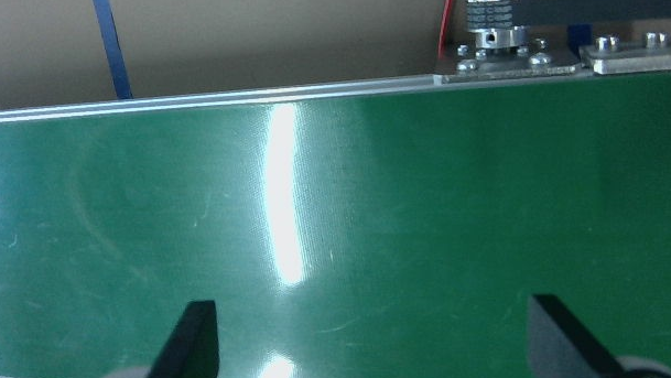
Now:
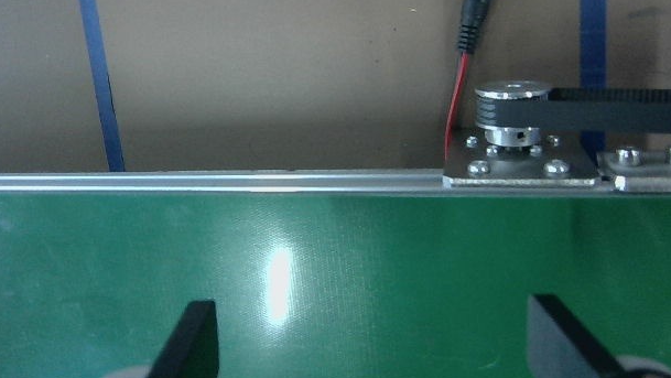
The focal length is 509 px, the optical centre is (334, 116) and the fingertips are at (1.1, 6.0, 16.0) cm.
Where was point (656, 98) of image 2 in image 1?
out of view
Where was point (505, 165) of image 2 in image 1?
[493, 65]
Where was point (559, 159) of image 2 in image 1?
[542, 52]
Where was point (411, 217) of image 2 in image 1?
[404, 116]
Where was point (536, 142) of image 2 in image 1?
[522, 43]
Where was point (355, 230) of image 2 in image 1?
[351, 134]
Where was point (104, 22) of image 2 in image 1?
out of view
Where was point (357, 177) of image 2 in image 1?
[350, 85]
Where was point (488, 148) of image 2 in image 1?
[477, 52]
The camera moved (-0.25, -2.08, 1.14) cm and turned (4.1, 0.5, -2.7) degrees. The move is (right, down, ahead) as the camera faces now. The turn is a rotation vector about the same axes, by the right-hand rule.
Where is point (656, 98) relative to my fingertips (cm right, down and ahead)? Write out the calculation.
Same point in image 1: out of view, so can't triangulate
Depth ≈ 16.8 cm
Right of the camera = (x - centre x) * depth / focal length = (656 - 334) * 16.8 / 509 = 10.6 cm
Down from the camera = (y - centre y) * depth / focal length = (98 - 116) * 16.8 / 509 = -0.6 cm
From the fingertips = (right, down, depth) - fingertips = (10.6, -0.6, 16.8) - (1.1, 6.0, 16.0) = (9.5, -6.6, 0.8) cm
Between the fingers? no
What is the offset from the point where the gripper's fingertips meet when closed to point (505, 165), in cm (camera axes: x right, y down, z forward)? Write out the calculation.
Same point in image 1: (493, 65)
Lens distortion: small
With the camera's turn undone = (493, 65) rotated by (-4.1, -0.5, 2.7) degrees = (489, 109)
Disparity in y = 109 - 165 = -56 px
Pixels from centre = 109 - 116 = -7 px
Depth = (focal length * move down - pixels from centre * move ahead) / disparity = (509 * (-2.08) - (-7) * 1.14) / (-56) = (-1058.72 - (-7.98)) / (-56) = -1050.74 / (-56) = 18.8 cm
Right of the camera = (x - centre x) * depth / focal length = (505 - 334) * 18.8 / 509 = 6.3 cm
Down from the camera = (y - centre y) * depth / focal length = (165 - 116) * 18.8 / 509 = 1.8 cm
From the fingertips = (right, down, depth) - fingertips = (6.3, 1.8, 18.8) - (1.1, 6.0, 16.0) = (5.2, -4.2, 2.8) cm
Between the fingers? no
